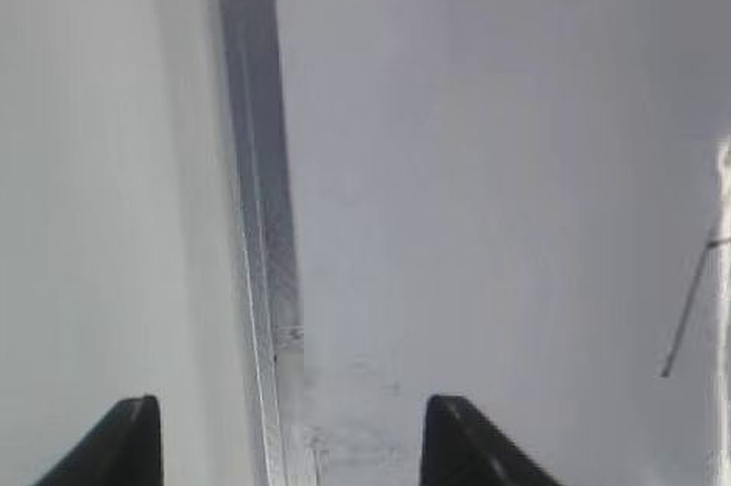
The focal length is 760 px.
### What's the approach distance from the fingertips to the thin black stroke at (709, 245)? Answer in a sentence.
The along-axis distance from the fingertips to the thin black stroke at (709, 245) works out to 0.146m.

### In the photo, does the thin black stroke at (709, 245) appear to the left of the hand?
No.

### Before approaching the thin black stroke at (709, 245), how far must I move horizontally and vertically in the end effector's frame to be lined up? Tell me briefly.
Go 0.143m right and 0.020m down.

